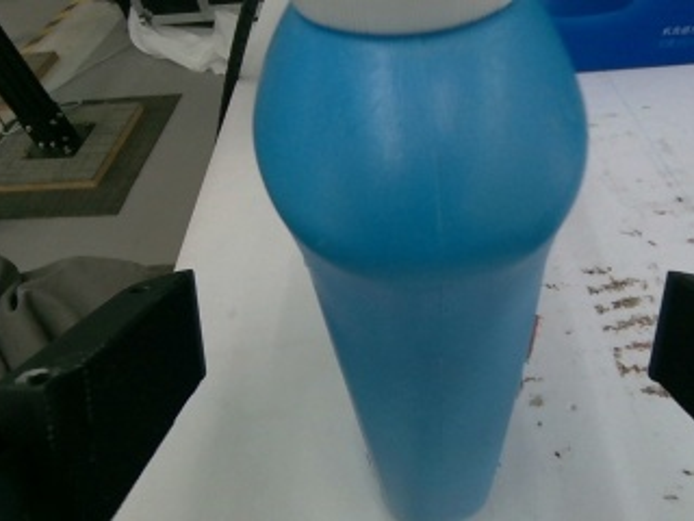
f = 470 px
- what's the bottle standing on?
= The bottle is standing on a white tabletop.
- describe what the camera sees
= A blue bottle with a whitish top stands on a marked white table between two black gripper jaws, with a gray floor and a black post on a base in the background.
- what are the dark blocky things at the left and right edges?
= They look like the black jaws of the gripper.
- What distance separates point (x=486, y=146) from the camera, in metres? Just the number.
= 0.055
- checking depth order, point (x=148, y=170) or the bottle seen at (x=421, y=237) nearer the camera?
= bottle seen at (x=421, y=237)
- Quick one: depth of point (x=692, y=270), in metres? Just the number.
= 0.227
